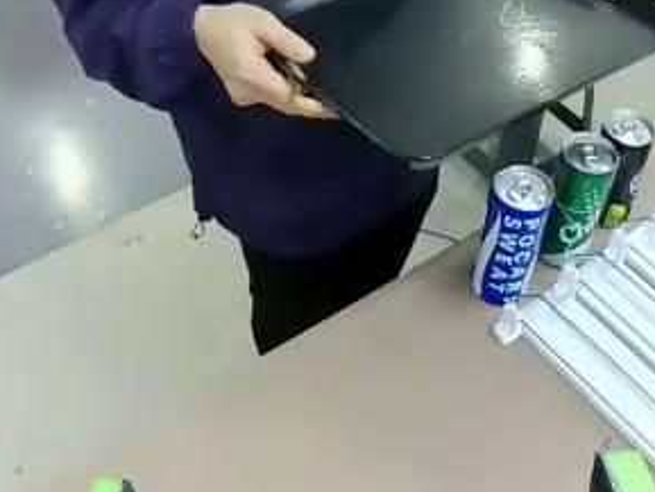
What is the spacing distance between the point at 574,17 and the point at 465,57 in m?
0.146

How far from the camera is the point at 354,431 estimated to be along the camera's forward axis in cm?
66.4

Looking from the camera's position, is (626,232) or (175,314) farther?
(175,314)

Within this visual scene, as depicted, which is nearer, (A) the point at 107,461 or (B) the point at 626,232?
(A) the point at 107,461

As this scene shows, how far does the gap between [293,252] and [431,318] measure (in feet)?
1.041

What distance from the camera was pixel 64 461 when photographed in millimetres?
1564

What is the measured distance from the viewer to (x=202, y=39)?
66.8 cm

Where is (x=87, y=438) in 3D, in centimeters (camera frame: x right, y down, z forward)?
(-48.9, 39.3, 160.0)

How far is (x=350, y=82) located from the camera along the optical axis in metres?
0.684

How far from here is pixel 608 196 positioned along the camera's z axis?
2.585ft

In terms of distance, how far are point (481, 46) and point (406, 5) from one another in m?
0.088

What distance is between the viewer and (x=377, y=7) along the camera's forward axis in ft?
2.495

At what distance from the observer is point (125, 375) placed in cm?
170.5

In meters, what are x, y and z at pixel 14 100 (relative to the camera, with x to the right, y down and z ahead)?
(-0.928, -0.434, 2.303)

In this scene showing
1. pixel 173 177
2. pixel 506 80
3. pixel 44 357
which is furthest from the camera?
pixel 173 177

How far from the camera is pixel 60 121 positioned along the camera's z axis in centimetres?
223.6

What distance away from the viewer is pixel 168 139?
2187mm

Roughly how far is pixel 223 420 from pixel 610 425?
33.0 centimetres

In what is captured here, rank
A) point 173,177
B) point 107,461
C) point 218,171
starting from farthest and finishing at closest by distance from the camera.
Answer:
point 173,177, point 218,171, point 107,461

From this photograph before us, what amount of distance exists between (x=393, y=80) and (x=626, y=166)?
9.66 inches

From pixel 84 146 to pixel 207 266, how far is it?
56.7cm

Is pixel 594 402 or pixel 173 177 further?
pixel 173 177

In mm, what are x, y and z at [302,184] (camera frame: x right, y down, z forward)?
(-28, -68, 914)
